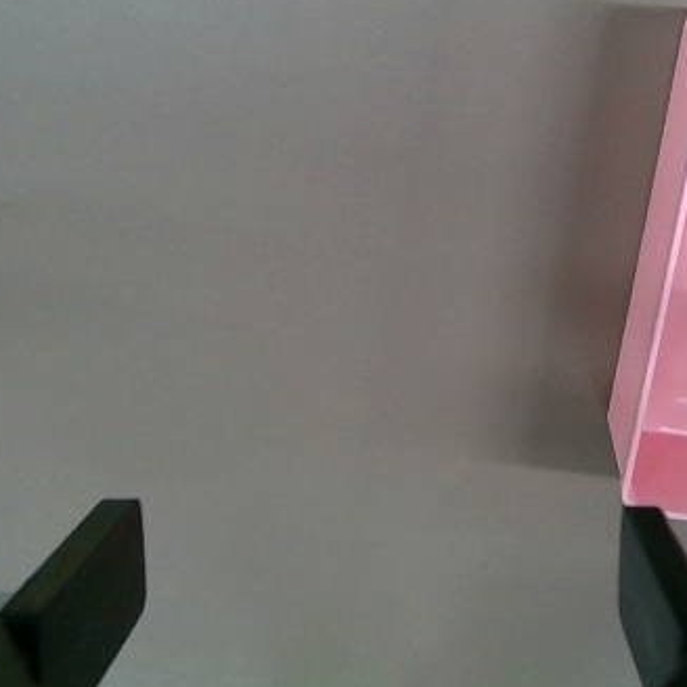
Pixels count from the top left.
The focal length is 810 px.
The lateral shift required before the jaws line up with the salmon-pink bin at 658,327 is 139 mm right.
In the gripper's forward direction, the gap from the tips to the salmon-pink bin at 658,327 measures 304 mm.
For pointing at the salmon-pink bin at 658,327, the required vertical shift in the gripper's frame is down.
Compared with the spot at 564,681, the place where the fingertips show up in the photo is higher.
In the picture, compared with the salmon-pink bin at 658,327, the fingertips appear lower.
